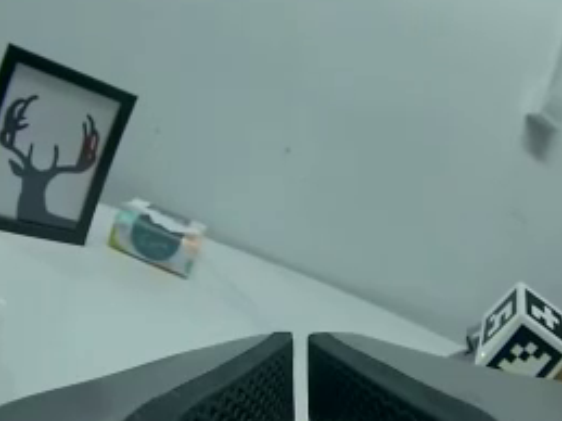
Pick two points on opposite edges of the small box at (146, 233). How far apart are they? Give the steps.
Real span ≈ 11.9 cm
Endpoints: (113, 220), (196, 253)
Apparent span = √((196 - 113)² + (253 - 220)²) = 89 px
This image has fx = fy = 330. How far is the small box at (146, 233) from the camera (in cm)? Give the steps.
Depth = focal length · real span / apparent span = 330 · 11.9 / 89 = 44.1 cm
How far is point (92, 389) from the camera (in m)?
0.064
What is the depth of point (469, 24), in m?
0.645
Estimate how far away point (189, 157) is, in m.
0.605
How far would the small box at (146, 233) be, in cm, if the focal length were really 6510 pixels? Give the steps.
Depth = focal length · real span / apparent span = 6510 · 11.9 / 89 = 870.4 cm
